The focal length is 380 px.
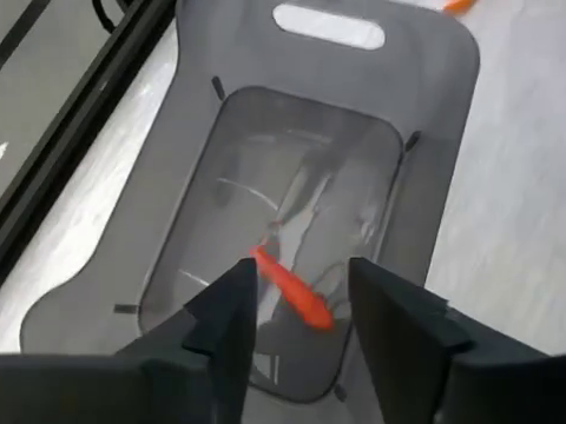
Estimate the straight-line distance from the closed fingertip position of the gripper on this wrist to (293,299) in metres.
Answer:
0.109

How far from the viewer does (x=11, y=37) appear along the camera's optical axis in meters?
1.372

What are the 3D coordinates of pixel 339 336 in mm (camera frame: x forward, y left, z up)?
(209, -30, -68)

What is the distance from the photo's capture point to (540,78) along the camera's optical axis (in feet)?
0.799

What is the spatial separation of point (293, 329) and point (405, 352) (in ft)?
0.469

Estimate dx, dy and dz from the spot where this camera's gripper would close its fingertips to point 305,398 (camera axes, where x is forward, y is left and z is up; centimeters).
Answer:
(9.2, -0.6, -7.9)

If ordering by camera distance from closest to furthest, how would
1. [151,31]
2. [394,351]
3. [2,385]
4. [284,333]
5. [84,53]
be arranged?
[2,385] → [394,351] → [284,333] → [151,31] → [84,53]

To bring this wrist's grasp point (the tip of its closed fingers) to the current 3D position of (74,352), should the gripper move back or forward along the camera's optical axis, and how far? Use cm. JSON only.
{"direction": "forward", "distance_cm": 4.8}

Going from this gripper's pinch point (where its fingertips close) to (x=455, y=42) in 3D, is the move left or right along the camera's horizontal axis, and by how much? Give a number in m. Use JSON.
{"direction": "right", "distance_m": 0.068}

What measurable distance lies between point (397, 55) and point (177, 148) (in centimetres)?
12.6

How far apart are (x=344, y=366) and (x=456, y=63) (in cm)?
15.8

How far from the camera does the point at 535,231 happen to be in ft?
0.715

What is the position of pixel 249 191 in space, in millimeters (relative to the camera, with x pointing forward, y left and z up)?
(234, 21, 13)

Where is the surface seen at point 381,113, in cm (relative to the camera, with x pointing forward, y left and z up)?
(23.8, -6.0, 6.1)

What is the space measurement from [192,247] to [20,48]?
61.96 inches

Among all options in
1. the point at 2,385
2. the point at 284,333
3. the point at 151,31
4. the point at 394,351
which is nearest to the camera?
the point at 2,385

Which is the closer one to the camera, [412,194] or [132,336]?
[132,336]

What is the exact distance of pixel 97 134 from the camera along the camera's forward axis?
0.829 ft

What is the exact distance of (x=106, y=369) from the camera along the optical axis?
0.112 ft

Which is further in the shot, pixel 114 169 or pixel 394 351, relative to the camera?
pixel 114 169

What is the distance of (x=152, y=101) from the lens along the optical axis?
25.7cm

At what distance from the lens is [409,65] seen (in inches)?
7.65

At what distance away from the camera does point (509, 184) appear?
0.226 m

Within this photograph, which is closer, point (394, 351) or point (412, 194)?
point (394, 351)

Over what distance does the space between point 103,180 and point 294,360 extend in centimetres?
16.4

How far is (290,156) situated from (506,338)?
0.612ft

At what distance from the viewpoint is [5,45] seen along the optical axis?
4.458 feet
